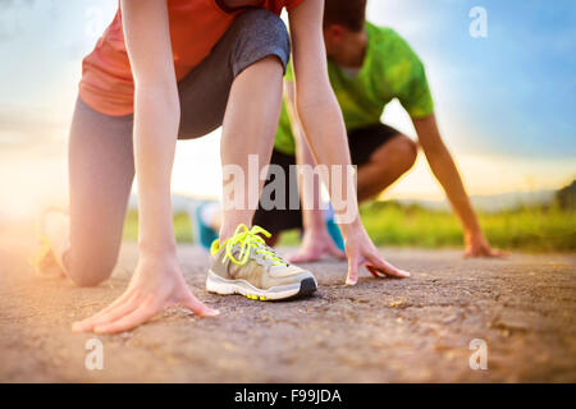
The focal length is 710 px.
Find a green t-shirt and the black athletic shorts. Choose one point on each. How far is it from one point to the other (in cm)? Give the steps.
Green t-shirt: at (371, 84), depth ≈ 177.0 cm
Black athletic shorts: at (359, 157), depth ≈ 193.2 cm
Difference in the image plane ≈ 17.2 cm
Depth difference = 193.2 - 177.0 = 16.2 cm
Total distance = √(difference in the image plane² + depth difference²) = √(17.2² + 16.2²) = 23.6 cm
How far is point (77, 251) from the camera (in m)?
1.411
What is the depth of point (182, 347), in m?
0.832
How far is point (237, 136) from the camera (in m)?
1.091
